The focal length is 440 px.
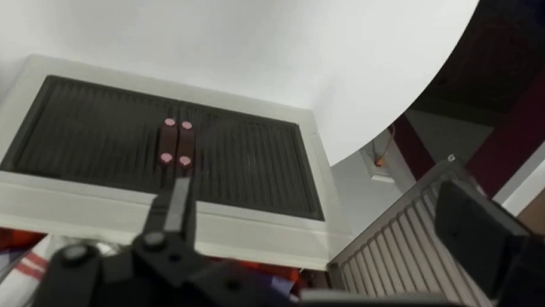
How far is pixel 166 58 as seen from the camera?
657mm

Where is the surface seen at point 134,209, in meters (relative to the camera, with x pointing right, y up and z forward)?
(-0.150, -0.060, 0.463)

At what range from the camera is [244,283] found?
92mm

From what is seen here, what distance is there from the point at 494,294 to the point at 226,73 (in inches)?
23.12

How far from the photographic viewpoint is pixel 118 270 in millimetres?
107

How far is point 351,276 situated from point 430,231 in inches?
4.36

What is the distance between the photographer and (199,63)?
66.7 cm

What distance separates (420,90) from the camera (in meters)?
0.73

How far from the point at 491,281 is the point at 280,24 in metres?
0.55

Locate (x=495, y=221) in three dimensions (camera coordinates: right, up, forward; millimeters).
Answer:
(66, -20, 137)

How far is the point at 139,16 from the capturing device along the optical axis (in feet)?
2.00

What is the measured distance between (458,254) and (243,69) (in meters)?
0.56

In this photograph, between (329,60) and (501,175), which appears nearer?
(329,60)

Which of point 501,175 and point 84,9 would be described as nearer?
point 84,9

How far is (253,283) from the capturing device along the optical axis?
0.303 feet

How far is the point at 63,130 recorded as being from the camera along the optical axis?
52.0 cm

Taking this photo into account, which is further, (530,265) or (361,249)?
(361,249)
